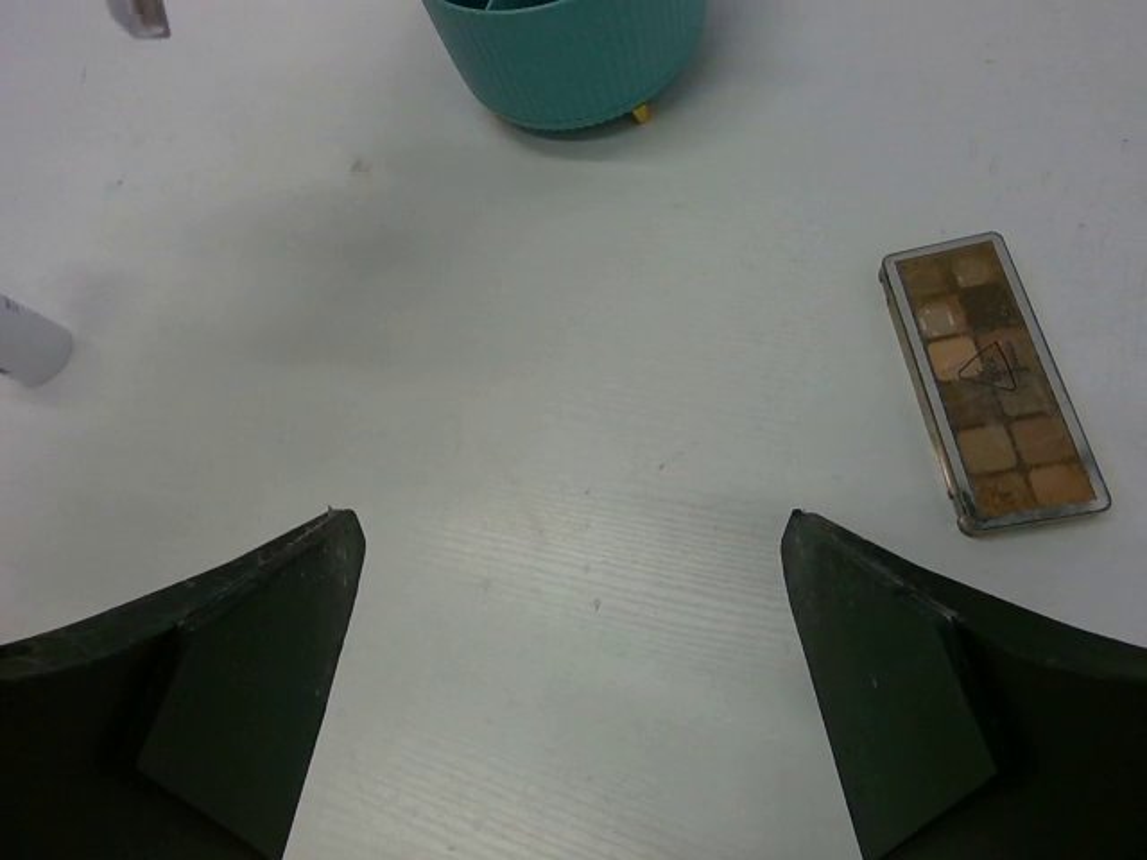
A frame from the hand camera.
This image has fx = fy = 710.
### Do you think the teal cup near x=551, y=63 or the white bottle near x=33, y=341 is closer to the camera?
The teal cup.

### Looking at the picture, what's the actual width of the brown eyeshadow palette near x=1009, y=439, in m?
0.055 meters.

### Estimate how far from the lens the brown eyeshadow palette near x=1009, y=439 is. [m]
0.282 meters.

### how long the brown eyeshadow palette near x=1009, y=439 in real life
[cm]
12.8 centimeters.

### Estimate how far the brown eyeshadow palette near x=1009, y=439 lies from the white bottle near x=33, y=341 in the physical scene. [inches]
20.6 inches.

